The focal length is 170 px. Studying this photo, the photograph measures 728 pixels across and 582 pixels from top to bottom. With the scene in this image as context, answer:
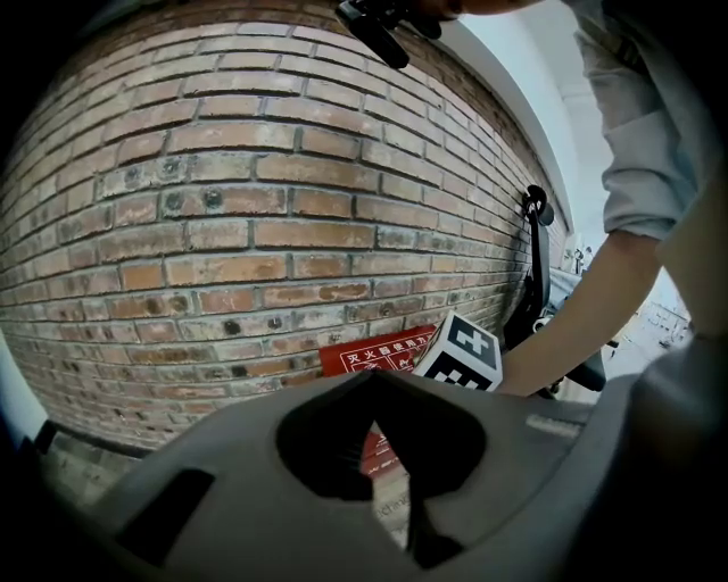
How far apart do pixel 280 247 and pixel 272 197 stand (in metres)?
0.09

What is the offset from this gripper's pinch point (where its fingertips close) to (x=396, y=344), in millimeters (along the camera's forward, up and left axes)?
(301, -86, -66)

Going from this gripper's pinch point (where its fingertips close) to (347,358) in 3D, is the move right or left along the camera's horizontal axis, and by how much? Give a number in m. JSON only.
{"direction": "left", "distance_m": 0.049}

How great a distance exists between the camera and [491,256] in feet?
2.02

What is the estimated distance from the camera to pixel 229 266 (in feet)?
0.84

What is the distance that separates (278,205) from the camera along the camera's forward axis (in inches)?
10.39

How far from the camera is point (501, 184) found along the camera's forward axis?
0.52 metres

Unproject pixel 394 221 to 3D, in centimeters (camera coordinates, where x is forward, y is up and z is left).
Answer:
(37.3, 15.5, -6.3)

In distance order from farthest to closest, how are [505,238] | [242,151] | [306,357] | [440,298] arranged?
[505,238]
[440,298]
[306,357]
[242,151]

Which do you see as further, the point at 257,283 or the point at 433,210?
the point at 433,210

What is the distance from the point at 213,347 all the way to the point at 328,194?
389mm

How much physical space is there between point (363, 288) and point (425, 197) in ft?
0.91

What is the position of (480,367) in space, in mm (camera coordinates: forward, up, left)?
(116, -64, -92)

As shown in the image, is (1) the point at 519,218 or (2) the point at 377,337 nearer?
(2) the point at 377,337

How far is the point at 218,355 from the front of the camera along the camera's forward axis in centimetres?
28.7

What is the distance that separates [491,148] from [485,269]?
0.48m

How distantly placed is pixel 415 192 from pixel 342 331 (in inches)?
14.97

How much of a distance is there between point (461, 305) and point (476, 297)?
104 mm

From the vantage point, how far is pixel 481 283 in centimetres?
63.5

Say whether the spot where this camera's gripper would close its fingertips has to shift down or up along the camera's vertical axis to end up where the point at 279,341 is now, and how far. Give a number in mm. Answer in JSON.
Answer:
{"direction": "down", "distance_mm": 62}

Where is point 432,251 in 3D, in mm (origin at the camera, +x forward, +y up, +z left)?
(456, 104, -185)

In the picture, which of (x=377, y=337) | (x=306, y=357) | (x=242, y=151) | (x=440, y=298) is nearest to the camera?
(x=242, y=151)

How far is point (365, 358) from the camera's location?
35.9 centimetres

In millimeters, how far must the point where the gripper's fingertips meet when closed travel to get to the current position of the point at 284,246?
274

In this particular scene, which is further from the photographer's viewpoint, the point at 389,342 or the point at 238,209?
the point at 389,342

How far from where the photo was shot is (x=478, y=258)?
57.1 centimetres

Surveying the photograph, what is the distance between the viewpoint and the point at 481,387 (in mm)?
114
